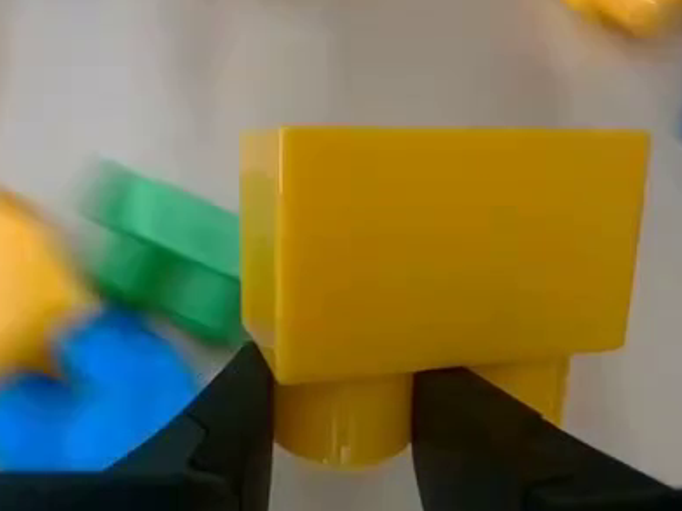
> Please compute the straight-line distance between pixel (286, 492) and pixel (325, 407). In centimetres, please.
10.6
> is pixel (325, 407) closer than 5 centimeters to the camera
no
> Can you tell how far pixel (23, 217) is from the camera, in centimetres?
16.6
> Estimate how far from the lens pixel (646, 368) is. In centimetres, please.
21.3
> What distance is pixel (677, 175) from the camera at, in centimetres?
24.3
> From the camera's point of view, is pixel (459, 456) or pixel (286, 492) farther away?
pixel (286, 492)
